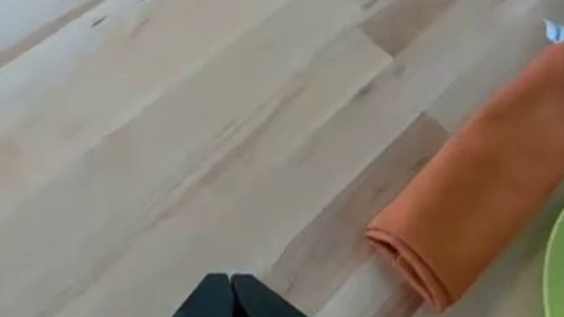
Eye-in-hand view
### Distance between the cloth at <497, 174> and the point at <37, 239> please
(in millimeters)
approximately 314 mm

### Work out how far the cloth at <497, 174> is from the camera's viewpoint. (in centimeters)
approximately 41.9 cm

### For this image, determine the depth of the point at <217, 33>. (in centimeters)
approximately 43.3 cm

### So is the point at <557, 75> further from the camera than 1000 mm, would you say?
no

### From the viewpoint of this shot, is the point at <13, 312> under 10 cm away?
no

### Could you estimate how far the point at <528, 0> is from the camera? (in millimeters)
approximately 540 mm

